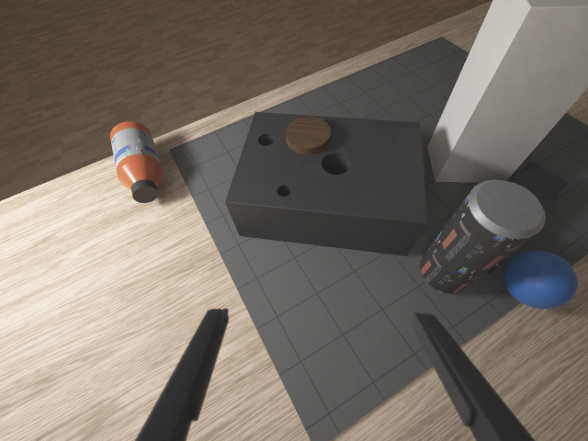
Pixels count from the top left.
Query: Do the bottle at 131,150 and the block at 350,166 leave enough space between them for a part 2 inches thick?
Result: Yes
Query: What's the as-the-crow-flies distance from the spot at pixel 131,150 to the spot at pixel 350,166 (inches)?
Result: 11 inches
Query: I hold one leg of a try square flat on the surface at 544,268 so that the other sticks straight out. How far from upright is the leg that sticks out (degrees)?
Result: 22 degrees
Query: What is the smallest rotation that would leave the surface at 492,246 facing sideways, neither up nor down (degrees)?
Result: 0 degrees
